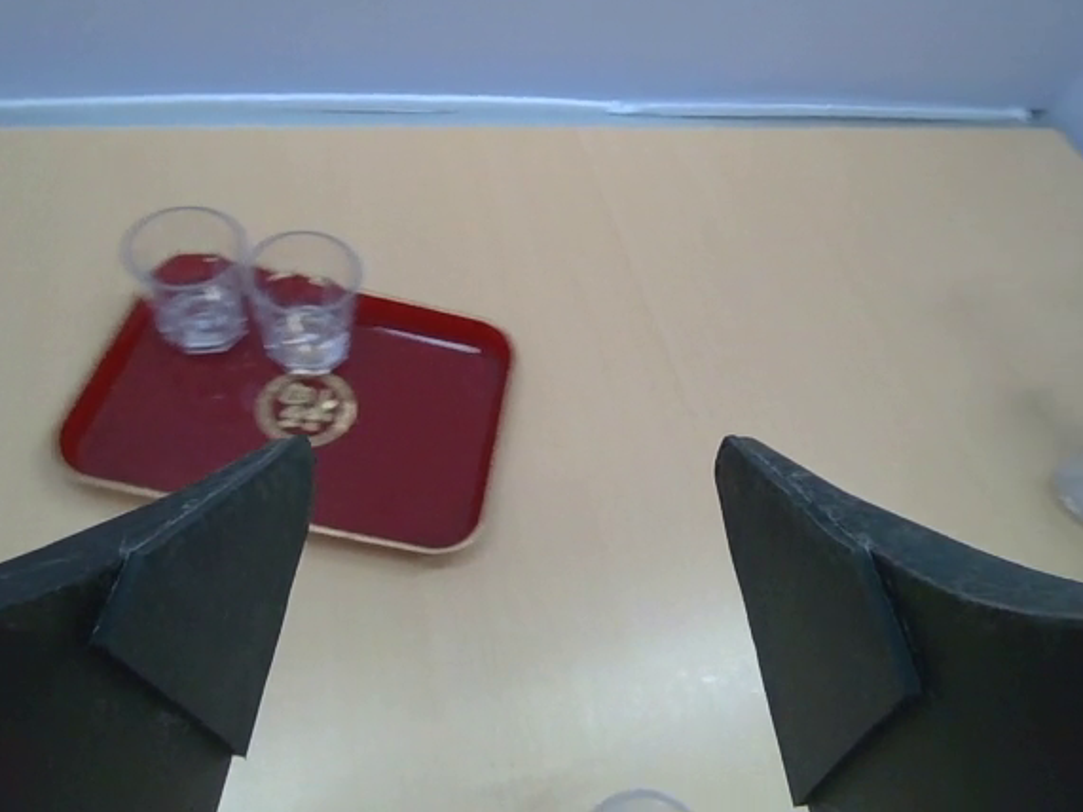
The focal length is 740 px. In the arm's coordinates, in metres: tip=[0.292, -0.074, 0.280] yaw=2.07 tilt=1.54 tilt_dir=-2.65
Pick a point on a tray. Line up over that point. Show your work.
Tray: at (406, 454)
Where the gripper would land: (428, 728)
Error right in the picture: about -0.025 m
Error up in the picture: about 0.147 m
Picture right, in the arm's axes = (cos(yaw), sin(yaw)) = (cos(2.07), sin(2.07)) = (-0.479, 0.878)
Picture up, in the arm's axes = (-sin(yaw), cos(yaw)) = (-0.878, -0.479)
Move = error right * picture right + error up * picture up = -0.025 * (-0.479, 0.878) + 0.147 * (-0.878, -0.479) = (-0.117, -0.092) m
Target = tip + move = (0.292, -0.074) + (-0.117, -0.092) = (0.175, -0.166) m
Distance to move = sqrt((-0.117)^2 + (-0.092)^2) = 0.149 m
Lined up already (within 0.02 m)? 0.149 >= 0.02, so no
